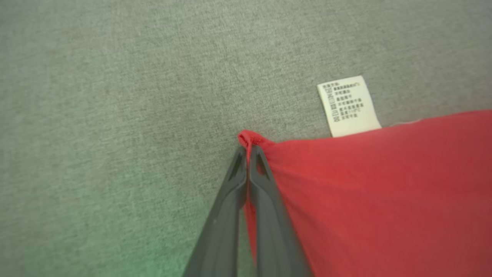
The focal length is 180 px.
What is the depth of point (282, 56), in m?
0.098
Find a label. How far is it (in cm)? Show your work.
Location: (344, 93)
Edges: (340, 79), (357, 132)
Size in pixels = √((357 − 340)² + (132 − 79)²) = 56 px
True size ≈ 3.0 cm
Depth = focal length × true size ÷ size in pixels = 180 × 3.0 ÷ 56 = 9.6 cm
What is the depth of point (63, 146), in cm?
8.6
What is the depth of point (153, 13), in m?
0.099
